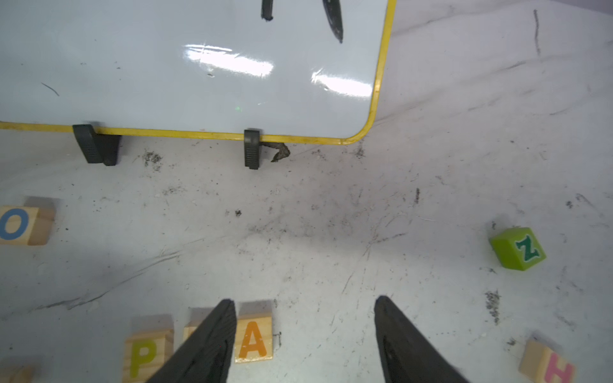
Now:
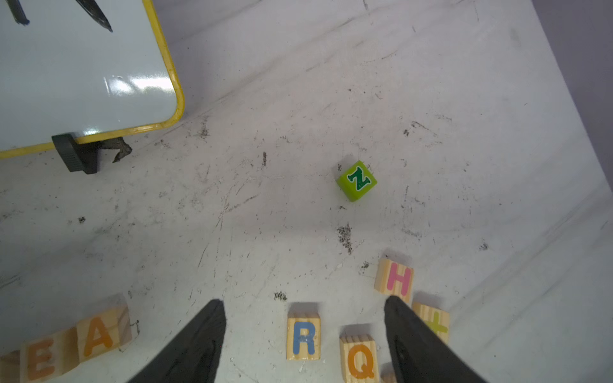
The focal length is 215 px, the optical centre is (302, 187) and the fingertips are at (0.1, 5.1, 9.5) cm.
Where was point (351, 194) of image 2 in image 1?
[516, 263]
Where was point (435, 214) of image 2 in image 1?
[593, 306]
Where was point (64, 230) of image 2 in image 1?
[222, 219]
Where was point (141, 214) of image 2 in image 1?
[293, 222]
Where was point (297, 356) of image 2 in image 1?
out of view
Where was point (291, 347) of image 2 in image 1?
out of view
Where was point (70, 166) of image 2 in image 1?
[247, 160]
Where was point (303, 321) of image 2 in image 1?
out of view
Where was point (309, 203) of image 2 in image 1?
[458, 257]
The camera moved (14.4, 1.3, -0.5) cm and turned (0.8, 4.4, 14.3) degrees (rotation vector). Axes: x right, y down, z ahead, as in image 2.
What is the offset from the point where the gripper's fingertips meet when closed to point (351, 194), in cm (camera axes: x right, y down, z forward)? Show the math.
In image 1: (516, 263)
Lens distortion: small
Corrected for the turn = (516, 263) rotated by (-0.8, -4.4, -14.3) degrees = (497, 211)
Disparity in x = 497 - 351 = 146 px
Pixels from centre = 497 - 302 = 195 px
Depth = (focal length * move right - pixels from centre * move ahead) / disparity = (215 * 14.4 - 195 * (-0.5)) / 146 = (3096 - (-97.5)) / 146 = 3193.5 / 146 = 21.9 cm
Right of the camera = (x - centre x) * depth / focal length = (351 - 302) * 21.9 / 215 = 5.0 cm
Down from the camera = (y - centre y) * depth / focal length = (194 - 187) * 21.9 / 215 = 0.7 cm
Offset = (right, down, depth) - fingertips = (5.0, 0.7, 21.9) - (0.1, 5.1, 9.5) = (4.9, -4.4, 12.4) cm
Between the fingers? no
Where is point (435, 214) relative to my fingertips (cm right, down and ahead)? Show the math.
In image 1: (593, 306)
Lens distortion: small
Corrected for the turn = (593, 306) rotated by (-0.8, -4.4, -14.3) degrees = (570, 231)
Disparity in x = 570 - 435 = 135 px
Pixels from centre = 570 - 302 = 268 px
Depth = (focal length * move right - pixels from centre * move ahead) / disparity = (215 * 14.4 - 268 * (-0.5)) / 135 = (3096 - (-134)) / 135 = 3230 / 135 = 23.9 cm
Right of the camera = (x - centre x) * depth / focal length = (435 - 302) * 23.9 / 215 = 14.8 cm
Down from the camera = (y - centre y) * depth / focal length = (214 - 187) * 23.9 / 215 = 3.0 cm
Offset = (right, down, depth) - fingertips = (14.8, 3.0, 23.9) - (0.1, 5.1, 9.5) = (14.7, -2.1, 14.4) cm
Between the fingers? no
